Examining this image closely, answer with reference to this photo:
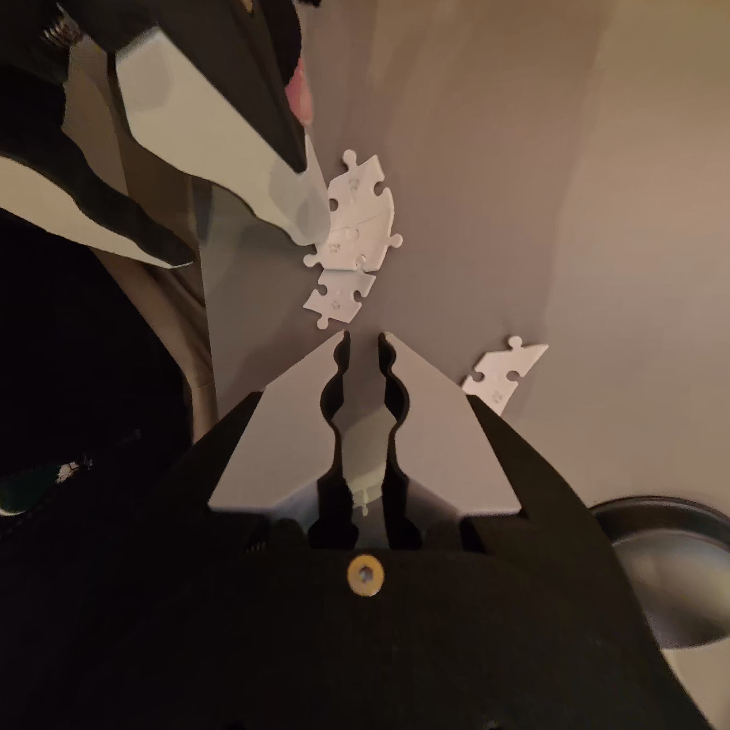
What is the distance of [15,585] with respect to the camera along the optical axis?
0.141 meters

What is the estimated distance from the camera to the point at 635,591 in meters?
0.151

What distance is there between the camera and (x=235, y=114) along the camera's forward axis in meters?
0.067

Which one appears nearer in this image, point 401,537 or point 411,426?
point 411,426

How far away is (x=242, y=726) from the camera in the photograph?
3.9 centimetres

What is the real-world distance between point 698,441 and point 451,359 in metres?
0.114

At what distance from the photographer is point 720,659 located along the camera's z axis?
0.165 metres

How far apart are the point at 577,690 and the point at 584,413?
0.132 metres

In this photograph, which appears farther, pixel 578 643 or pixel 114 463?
pixel 114 463

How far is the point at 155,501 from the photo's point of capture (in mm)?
64

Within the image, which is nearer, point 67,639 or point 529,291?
point 529,291

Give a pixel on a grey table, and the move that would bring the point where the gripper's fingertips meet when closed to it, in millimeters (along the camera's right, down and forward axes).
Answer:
[494, 158], offset (52, -69, -28)

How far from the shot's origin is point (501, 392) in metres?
0.150

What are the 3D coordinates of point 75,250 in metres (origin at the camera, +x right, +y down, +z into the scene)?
(-0.167, -0.066, 0.177)

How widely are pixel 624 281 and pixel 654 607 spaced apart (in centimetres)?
16.0

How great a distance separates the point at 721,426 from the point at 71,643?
1.106ft

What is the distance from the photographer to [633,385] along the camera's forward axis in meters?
0.137

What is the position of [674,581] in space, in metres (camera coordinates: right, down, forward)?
(0.147, 0.102, 0.145)

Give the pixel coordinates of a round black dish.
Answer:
(671, 573)
